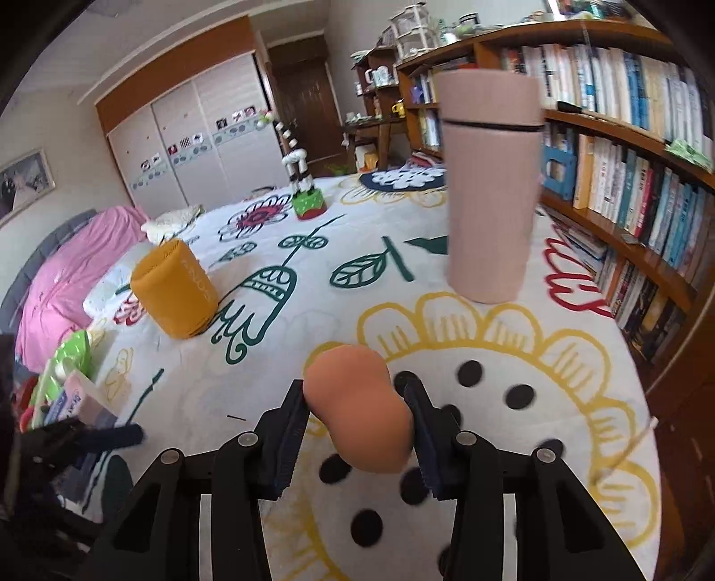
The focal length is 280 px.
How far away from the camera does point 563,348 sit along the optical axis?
0.477 ft

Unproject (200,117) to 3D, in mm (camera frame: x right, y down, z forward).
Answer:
(-1941, -2417, 2291)

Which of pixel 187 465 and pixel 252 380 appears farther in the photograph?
pixel 252 380

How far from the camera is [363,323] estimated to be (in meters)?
0.201

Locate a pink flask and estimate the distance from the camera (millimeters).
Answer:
(489, 188), 131 millimeters

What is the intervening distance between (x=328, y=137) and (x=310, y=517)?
5.561 m

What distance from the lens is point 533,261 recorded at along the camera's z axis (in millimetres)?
210

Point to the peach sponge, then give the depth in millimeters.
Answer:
[362, 416], 95 millimeters

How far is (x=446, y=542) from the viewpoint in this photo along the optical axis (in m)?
0.091

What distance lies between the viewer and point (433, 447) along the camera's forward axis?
0.076 metres

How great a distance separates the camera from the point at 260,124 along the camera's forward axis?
0.275 meters

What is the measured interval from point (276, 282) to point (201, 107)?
365.1 centimetres

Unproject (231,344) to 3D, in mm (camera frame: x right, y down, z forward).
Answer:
(-107, 25, 214)

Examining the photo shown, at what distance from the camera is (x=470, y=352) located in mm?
163

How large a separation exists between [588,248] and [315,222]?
0.722m

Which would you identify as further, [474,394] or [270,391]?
[270,391]

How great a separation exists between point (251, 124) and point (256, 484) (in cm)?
366.0

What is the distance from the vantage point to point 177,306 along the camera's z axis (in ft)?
0.679

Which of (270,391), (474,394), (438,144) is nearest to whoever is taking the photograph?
(474,394)
